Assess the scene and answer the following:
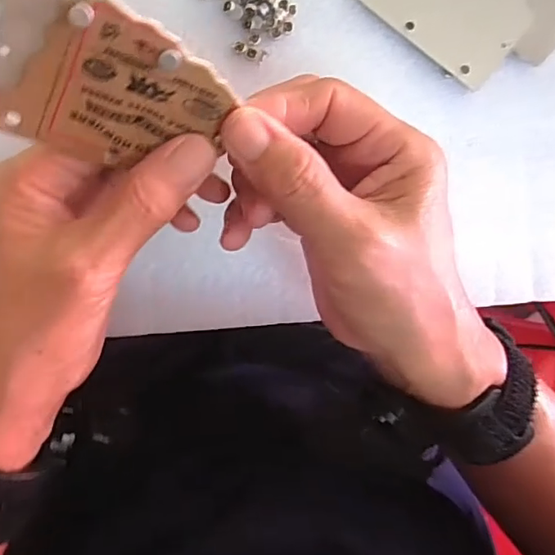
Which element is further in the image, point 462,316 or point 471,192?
point 471,192

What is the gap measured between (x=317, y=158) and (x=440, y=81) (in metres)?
0.13

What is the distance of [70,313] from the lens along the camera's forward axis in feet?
0.58

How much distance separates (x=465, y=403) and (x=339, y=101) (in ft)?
0.41

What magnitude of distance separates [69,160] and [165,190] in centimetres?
3.8

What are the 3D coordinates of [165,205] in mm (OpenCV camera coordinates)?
(-40, -26, 182)

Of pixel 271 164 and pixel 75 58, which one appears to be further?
pixel 271 164

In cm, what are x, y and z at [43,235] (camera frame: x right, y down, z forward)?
(-8.2, -1.5, 17.7)

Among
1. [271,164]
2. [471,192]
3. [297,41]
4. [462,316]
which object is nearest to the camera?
[271,164]

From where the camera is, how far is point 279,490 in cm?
27.9

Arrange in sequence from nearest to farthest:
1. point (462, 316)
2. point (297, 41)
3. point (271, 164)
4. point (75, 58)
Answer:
point (75, 58) < point (271, 164) < point (462, 316) < point (297, 41)

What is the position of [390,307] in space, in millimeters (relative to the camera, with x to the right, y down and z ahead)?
(38, 9, 194)

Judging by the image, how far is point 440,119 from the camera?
0.29 metres

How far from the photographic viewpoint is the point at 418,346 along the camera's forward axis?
0.20 m

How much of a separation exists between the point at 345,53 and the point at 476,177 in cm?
9.7

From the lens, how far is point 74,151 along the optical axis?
0.18 metres

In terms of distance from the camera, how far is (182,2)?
0.25 metres

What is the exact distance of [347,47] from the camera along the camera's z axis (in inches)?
10.79

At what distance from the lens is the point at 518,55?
284mm

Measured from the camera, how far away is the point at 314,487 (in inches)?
11.10

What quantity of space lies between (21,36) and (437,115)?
0.21 m

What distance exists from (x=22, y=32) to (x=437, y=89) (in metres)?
0.21

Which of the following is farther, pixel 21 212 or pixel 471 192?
pixel 471 192
